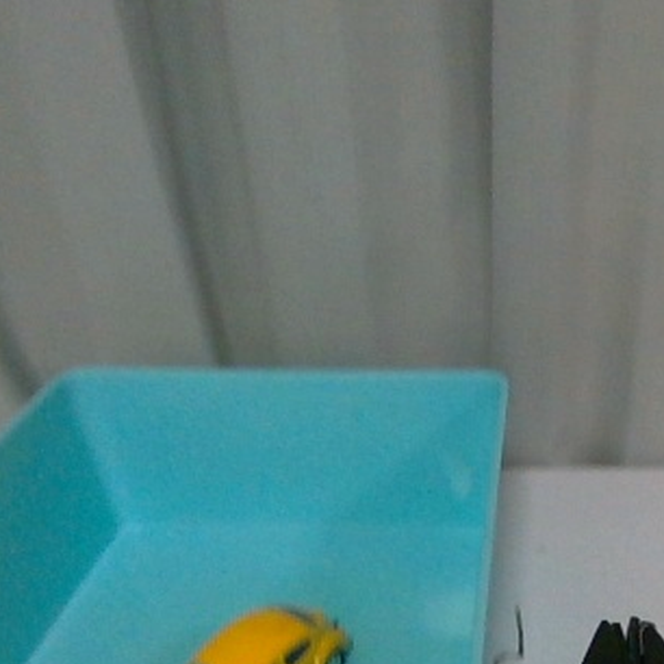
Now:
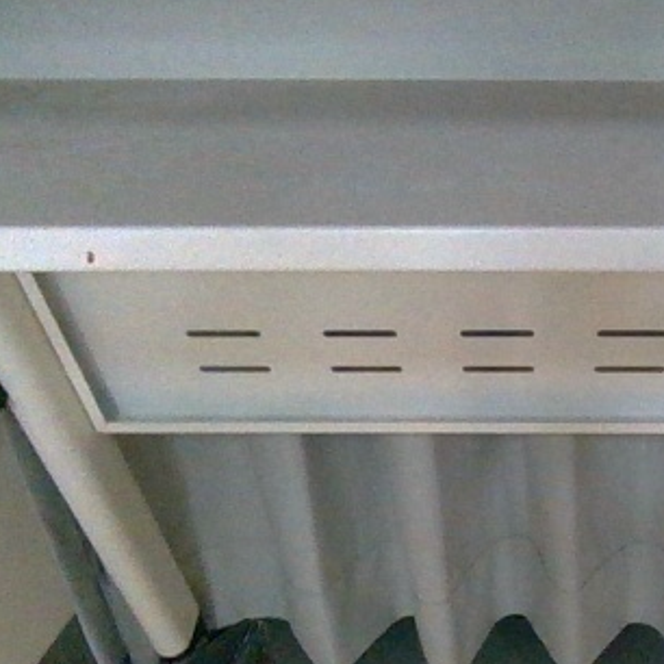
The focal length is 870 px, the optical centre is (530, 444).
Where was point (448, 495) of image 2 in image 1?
hidden
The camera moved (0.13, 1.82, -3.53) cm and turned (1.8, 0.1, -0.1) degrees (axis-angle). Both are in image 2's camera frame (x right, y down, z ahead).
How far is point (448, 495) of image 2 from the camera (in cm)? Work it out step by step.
Match in image 1: hidden, so can't triangulate
Estimated depth ~ 70.1 cm
